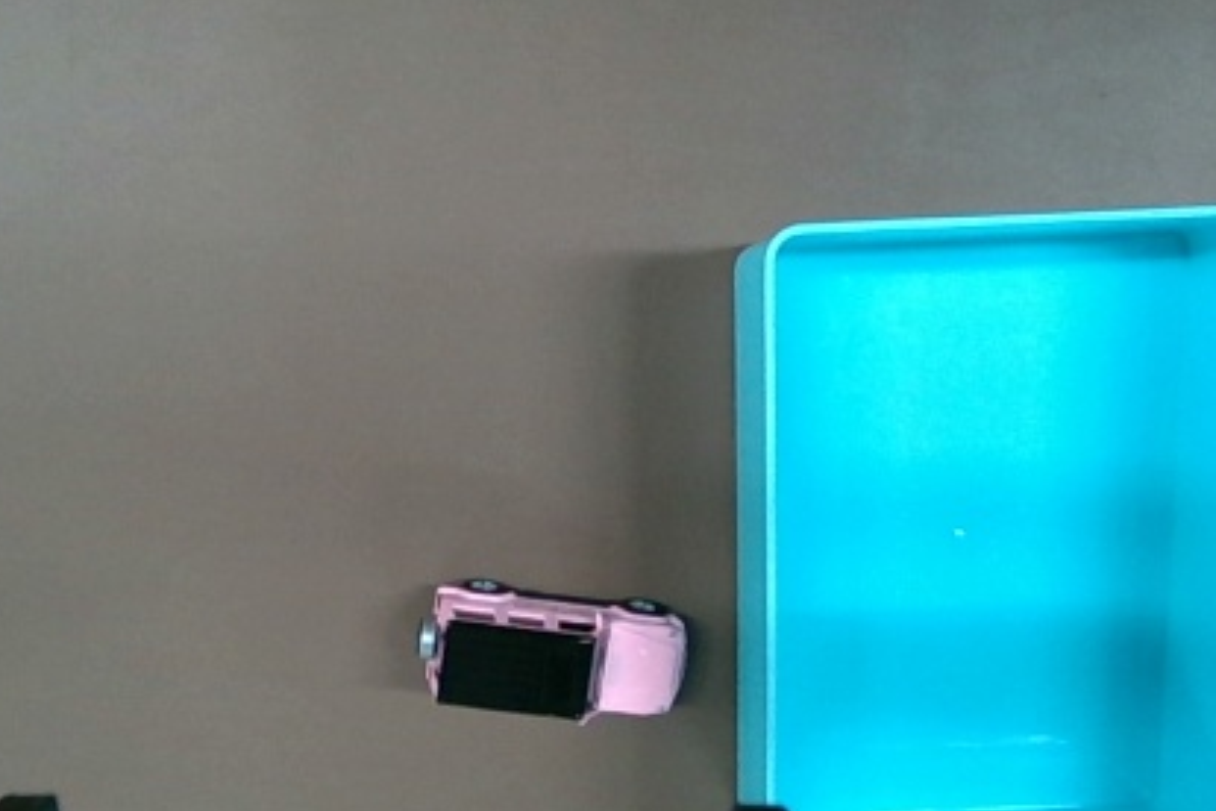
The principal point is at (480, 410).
x, y, z in m of the pink jeep toy relative to the camera (x right, y down, z forward)?
Answer:
[0.011, 0.110, 0.529]
